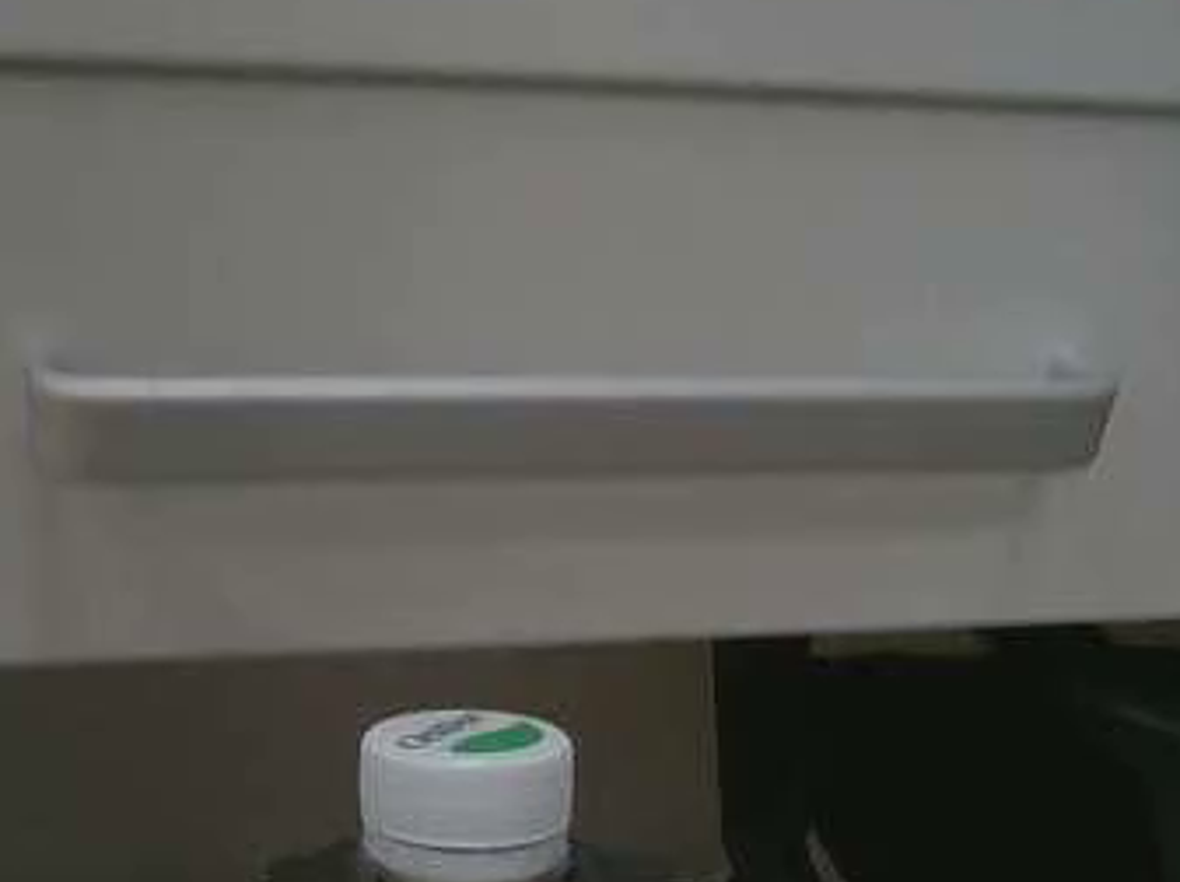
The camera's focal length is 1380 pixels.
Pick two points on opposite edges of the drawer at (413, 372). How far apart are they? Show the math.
True span: about 12.1 cm
Endpoints: (413, 71), (413, 642)
Apparent span = 642 - 71 = 571 px
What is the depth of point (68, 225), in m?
0.259
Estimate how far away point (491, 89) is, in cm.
26.3
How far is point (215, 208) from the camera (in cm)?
26.4
